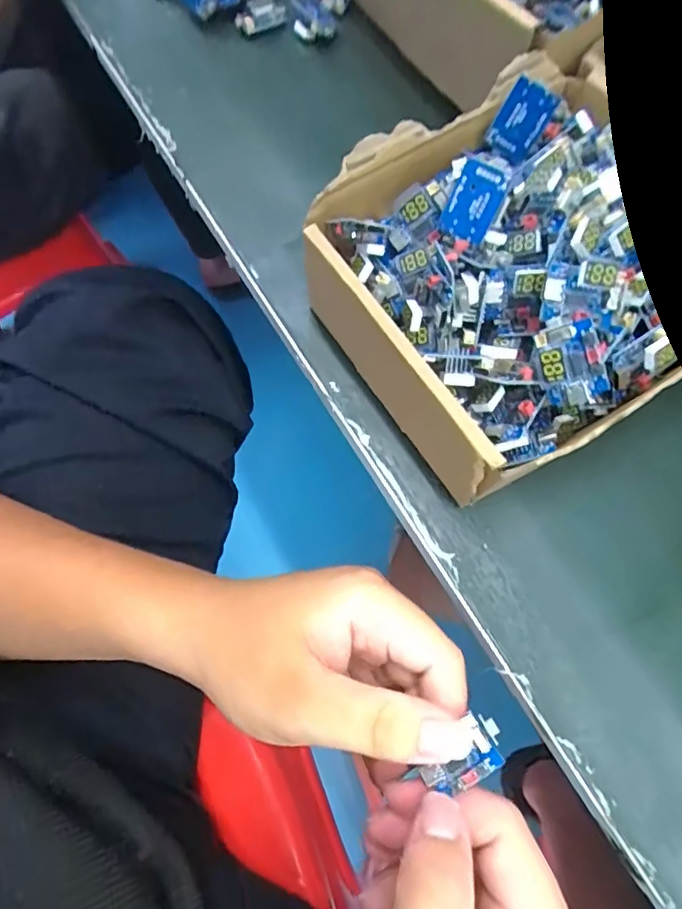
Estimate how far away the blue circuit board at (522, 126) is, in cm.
23.7
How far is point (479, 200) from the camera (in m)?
0.214
